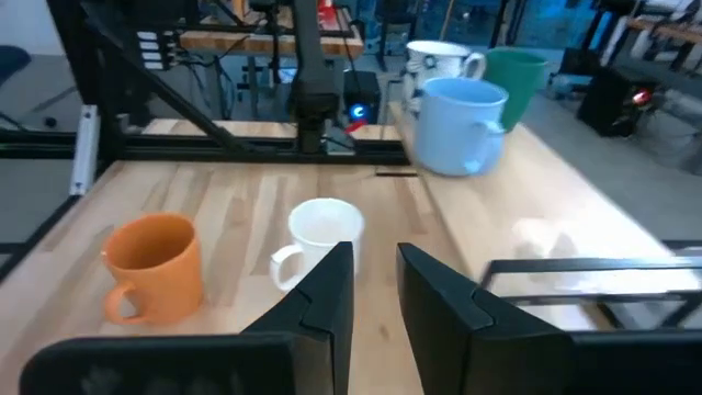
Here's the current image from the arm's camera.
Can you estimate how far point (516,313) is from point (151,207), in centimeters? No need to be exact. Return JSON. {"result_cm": 59}
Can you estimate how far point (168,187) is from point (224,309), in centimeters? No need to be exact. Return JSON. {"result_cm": 29}
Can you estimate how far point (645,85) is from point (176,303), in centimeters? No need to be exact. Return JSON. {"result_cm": 372}
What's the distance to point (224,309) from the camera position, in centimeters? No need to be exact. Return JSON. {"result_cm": 41}
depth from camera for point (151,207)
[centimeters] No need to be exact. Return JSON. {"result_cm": 55}
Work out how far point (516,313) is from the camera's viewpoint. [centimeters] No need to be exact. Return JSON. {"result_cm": 7}
